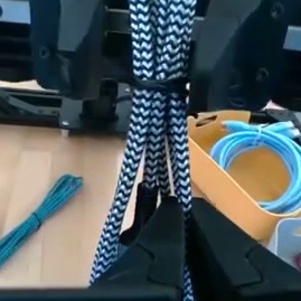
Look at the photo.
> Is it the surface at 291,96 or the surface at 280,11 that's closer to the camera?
the surface at 280,11
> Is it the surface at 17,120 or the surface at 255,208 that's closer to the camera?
the surface at 255,208
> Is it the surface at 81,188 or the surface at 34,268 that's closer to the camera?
the surface at 34,268
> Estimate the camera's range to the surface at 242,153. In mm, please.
roughly 574 mm
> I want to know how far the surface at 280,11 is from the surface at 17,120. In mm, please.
roughly 515 mm
